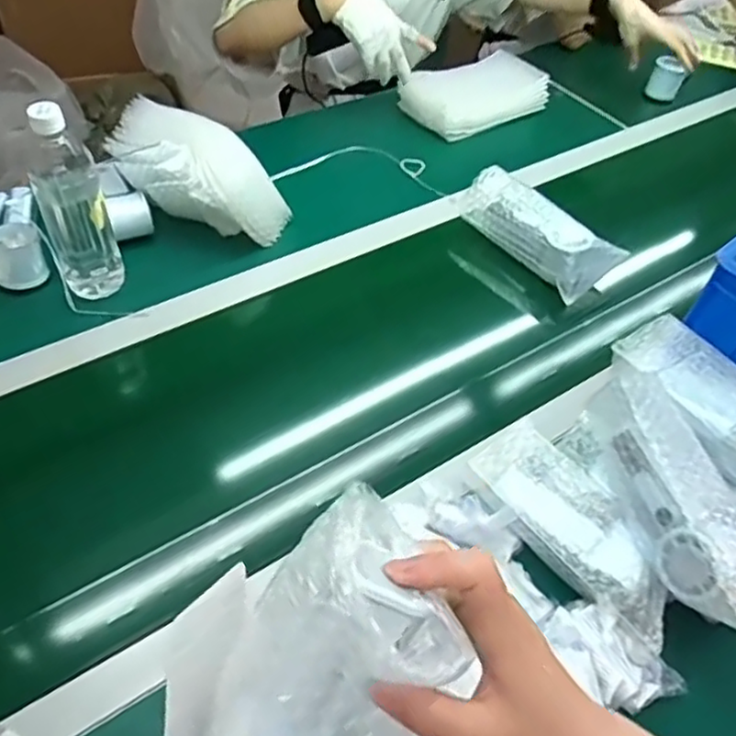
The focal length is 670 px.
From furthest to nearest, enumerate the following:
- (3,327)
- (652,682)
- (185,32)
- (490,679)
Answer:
(185,32), (3,327), (652,682), (490,679)

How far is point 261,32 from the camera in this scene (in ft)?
3.365

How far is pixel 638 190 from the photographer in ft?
5.270

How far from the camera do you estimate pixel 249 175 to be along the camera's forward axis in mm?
784

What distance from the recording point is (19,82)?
1440 mm

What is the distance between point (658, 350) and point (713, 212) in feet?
3.378

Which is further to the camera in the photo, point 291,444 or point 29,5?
point 29,5

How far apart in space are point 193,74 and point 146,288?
3.097ft

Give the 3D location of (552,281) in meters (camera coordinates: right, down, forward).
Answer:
(0.235, -0.110, 0.850)

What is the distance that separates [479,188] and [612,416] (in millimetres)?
413

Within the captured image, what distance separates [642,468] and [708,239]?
1221mm

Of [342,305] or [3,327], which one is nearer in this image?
[3,327]

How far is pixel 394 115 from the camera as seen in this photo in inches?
43.32

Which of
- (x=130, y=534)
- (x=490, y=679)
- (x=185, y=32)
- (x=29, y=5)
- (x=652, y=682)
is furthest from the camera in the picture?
(x=29, y=5)

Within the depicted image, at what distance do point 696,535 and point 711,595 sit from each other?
4.4cm

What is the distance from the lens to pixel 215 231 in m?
0.870

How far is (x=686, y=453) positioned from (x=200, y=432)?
2.312ft

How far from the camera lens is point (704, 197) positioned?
4.914 ft

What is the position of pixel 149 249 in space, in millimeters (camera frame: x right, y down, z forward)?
(-277, -150, 847)

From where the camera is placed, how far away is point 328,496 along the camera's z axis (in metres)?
0.646

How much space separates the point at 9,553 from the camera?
34.98 inches

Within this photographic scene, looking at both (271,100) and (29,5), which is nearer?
(271,100)

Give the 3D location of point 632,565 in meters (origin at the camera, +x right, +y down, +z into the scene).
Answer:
(0.219, 0.164, 0.554)
